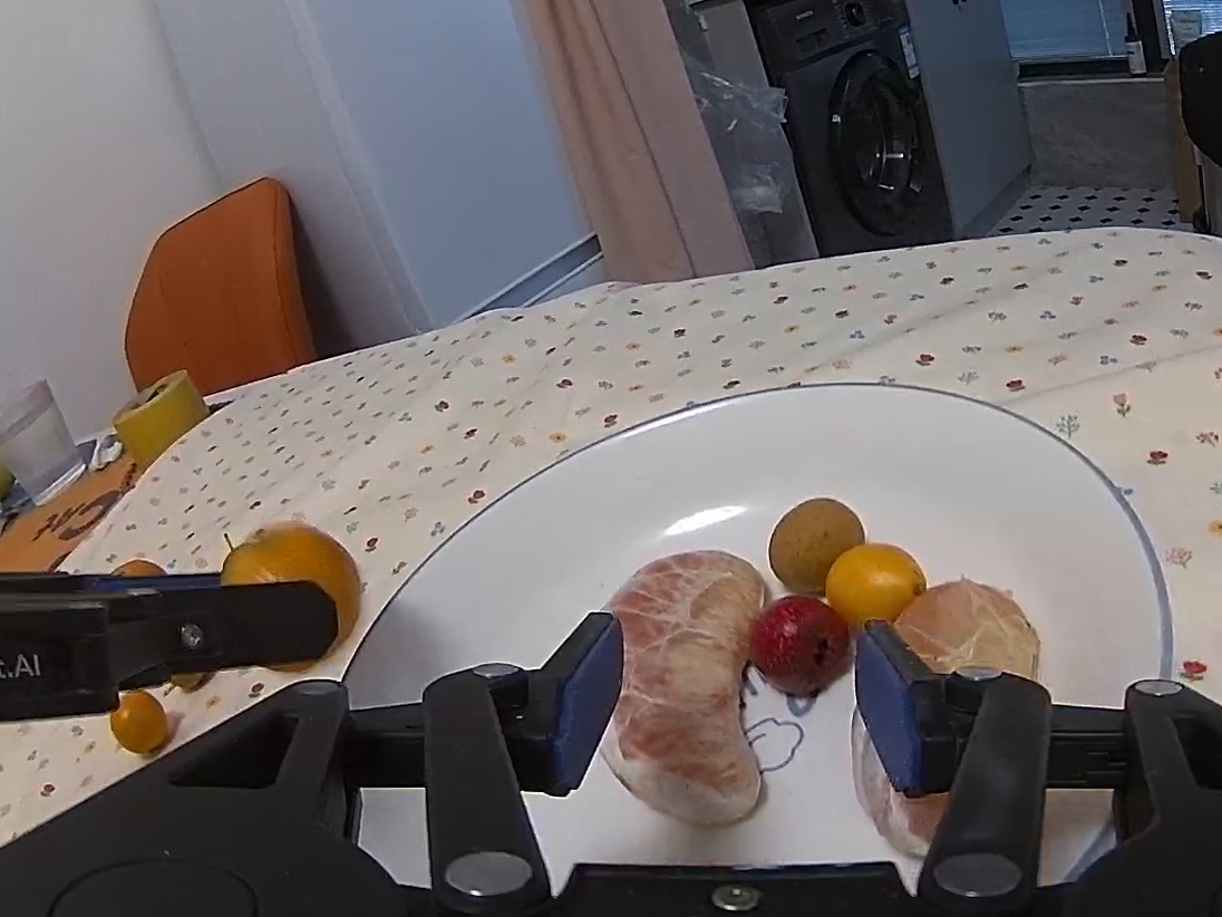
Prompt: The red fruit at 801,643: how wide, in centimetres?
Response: 2.4 cm

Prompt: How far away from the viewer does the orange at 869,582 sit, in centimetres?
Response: 20.0 cm

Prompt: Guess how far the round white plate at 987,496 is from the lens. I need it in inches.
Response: 8.4 in

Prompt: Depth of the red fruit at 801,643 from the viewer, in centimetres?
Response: 19.5 cm

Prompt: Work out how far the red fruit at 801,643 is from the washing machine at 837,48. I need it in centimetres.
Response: 171.3 cm

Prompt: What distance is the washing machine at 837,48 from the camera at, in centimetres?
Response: 164.6 cm

